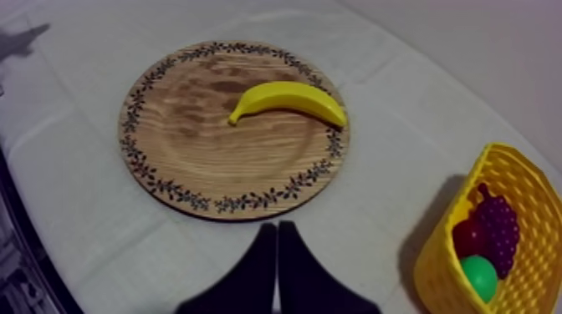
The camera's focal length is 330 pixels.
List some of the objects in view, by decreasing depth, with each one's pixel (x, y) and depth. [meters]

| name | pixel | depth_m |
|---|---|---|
| yellow toy banana | [298, 96] | 0.411 |
| round wooden plate | [177, 139] | 0.385 |
| purple toy grapes | [495, 215] | 0.351 |
| red toy fruit | [469, 237] | 0.339 |
| yellow basket | [533, 286] | 0.292 |
| green ball | [482, 275] | 0.292 |

